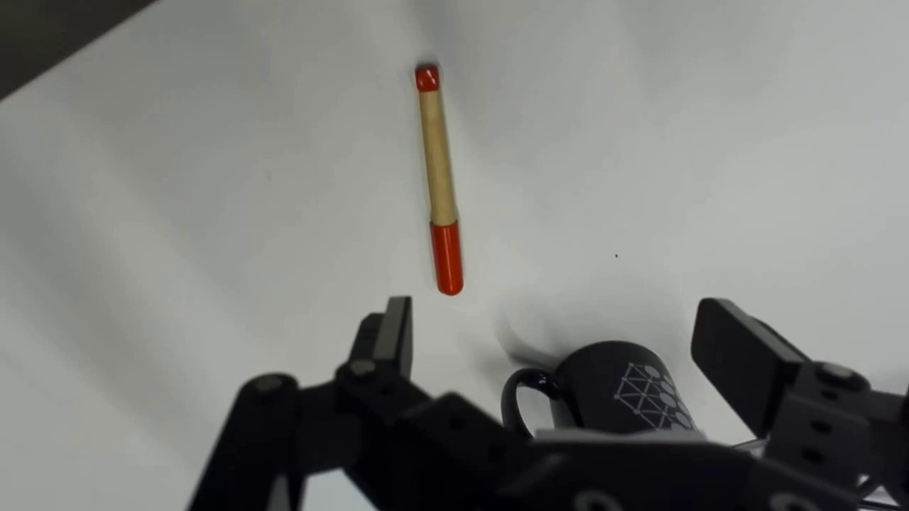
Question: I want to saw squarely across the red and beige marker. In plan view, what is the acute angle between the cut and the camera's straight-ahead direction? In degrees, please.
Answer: approximately 85°

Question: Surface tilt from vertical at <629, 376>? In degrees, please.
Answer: approximately 2°

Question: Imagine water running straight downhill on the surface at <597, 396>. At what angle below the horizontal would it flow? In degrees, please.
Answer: approximately 90°

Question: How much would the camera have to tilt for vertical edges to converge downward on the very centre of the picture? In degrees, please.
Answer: approximately 29°

